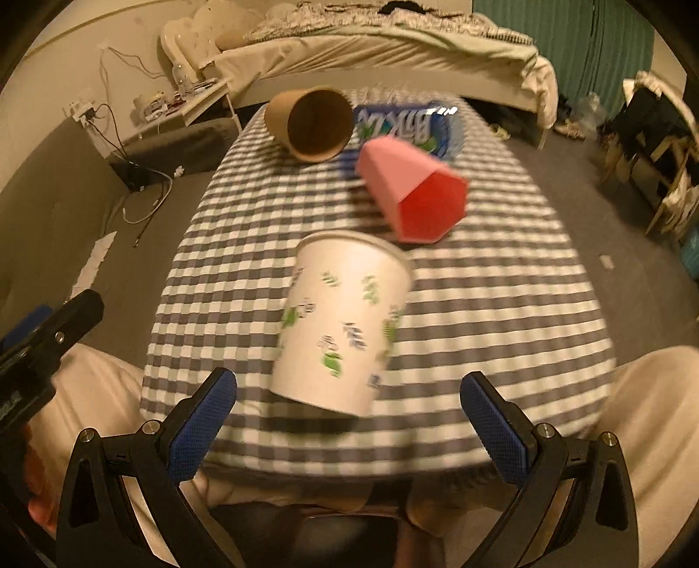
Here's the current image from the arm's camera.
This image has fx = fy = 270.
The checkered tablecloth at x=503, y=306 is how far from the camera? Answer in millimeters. I'd estimate 174 mm.
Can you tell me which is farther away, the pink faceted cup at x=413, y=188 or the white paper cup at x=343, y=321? The pink faceted cup is farther.
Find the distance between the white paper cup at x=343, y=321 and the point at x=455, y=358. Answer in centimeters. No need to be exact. I get 9 cm.
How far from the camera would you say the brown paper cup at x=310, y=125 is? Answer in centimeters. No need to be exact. Maybe 28 cm.
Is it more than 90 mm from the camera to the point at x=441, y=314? yes
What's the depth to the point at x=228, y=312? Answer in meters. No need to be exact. It's roughly 0.19 m from the lens.
